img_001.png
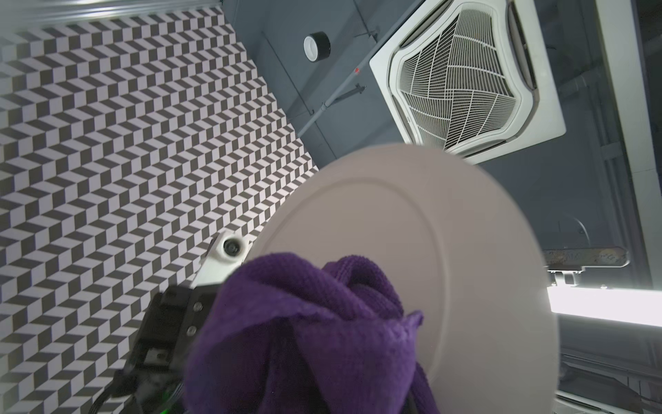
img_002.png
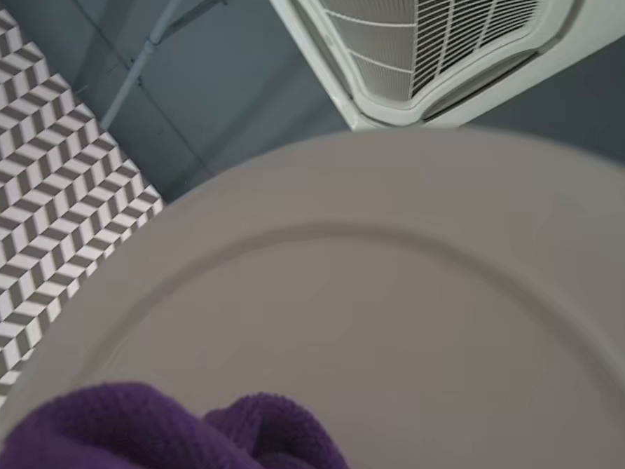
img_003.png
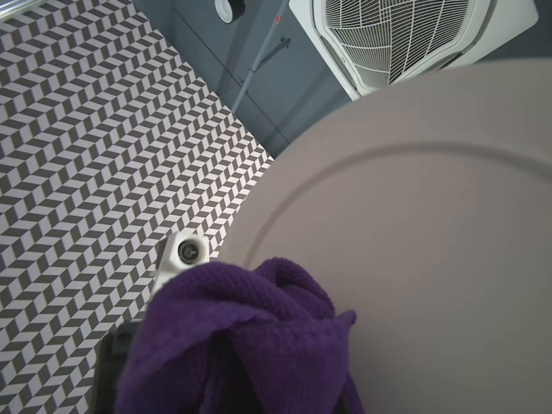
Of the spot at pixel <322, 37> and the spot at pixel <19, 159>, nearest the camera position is the spot at pixel <19, 159>.
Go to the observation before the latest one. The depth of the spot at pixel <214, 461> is 2.5 inches.
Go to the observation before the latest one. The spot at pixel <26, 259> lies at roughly 24.5 inches from the camera.
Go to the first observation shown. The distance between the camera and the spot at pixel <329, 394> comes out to 2.4 inches.
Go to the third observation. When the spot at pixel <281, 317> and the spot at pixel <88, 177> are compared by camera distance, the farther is the spot at pixel <88, 177>.
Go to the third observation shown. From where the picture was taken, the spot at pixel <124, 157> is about 23.3 inches away.
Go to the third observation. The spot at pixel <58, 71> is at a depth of 21.8 inches.
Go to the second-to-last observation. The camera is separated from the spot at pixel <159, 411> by 2.5 inches.
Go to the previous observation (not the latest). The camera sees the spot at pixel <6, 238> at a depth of 24.0 inches.
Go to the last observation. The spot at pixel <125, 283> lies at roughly 22.0 inches from the camera.
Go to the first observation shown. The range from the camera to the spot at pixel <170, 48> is 24.4 inches.
